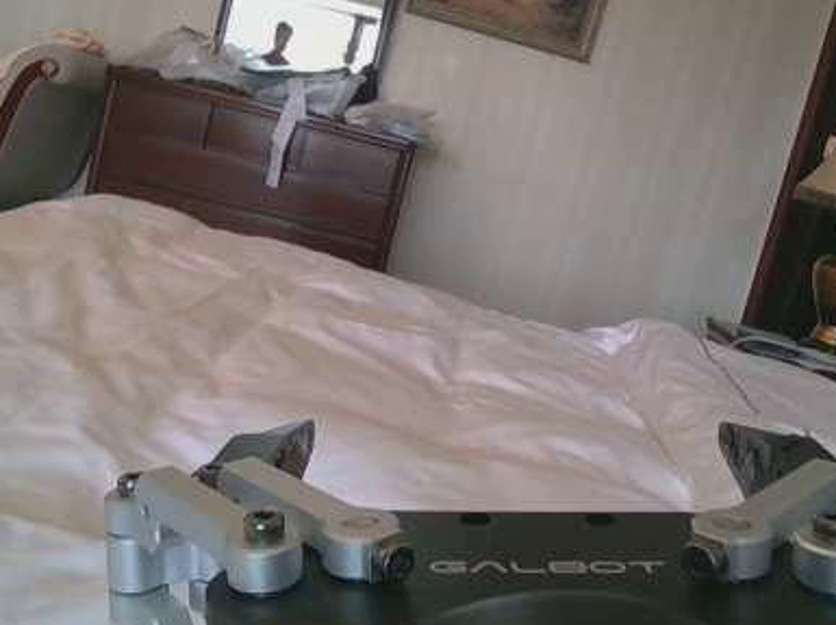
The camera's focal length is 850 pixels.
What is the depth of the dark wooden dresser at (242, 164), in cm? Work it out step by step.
Actual size ~ 113.5 cm
Opposite edges: (103, 128), (397, 205)
Size in the image = sqrt((397 - 103)**2 + (205 - 128)**2) = 304 px
Depth = focal length * actual size / size in the image = 850 * 113.5 / 304 = 317.4 cm
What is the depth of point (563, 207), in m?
3.762
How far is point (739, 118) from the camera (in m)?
3.737
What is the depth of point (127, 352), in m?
0.882
